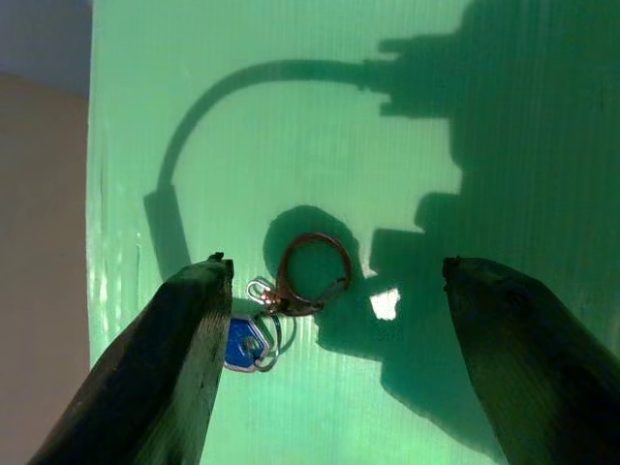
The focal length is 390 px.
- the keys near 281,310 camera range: 13 cm.
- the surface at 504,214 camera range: 11 cm.
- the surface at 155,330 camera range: 7 cm.
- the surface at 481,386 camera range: 9 cm.
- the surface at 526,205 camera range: 10 cm.
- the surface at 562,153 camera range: 10 cm.
